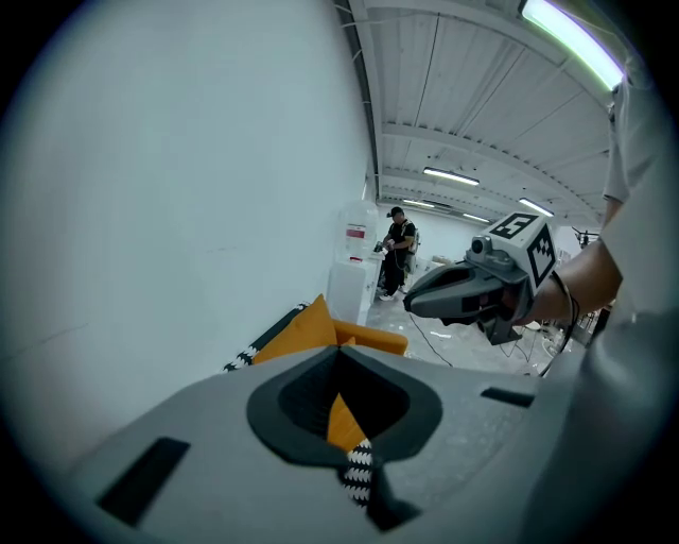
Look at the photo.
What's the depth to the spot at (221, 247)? 37.8 centimeters
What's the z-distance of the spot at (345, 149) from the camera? 122.3 centimeters
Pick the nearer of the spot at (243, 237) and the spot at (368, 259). The spot at (243, 237)
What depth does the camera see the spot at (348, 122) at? 115.3 centimeters
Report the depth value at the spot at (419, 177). 362.7 centimeters
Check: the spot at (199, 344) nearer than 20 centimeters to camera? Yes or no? No
